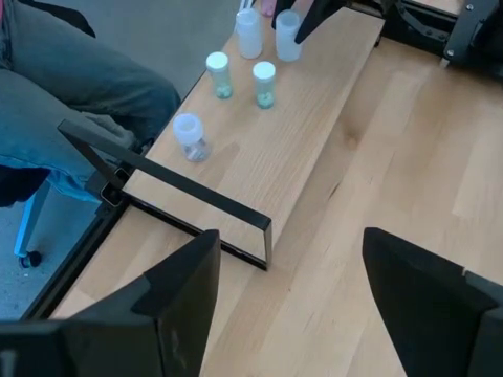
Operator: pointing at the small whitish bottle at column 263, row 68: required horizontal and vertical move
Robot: Needs 0.7 inches to the left and 1.9 inches up to point at the small whitish bottle at column 263, row 68.
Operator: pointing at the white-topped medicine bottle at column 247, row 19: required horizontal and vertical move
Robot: Needs 1.5 inches to the left and 4.2 inches up to point at the white-topped medicine bottle at column 247, row 19.
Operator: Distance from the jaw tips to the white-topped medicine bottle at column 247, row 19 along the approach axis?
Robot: Estimated 15.2 inches.
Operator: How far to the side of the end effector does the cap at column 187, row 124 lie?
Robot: Estimate: 3.9 inches to the left.
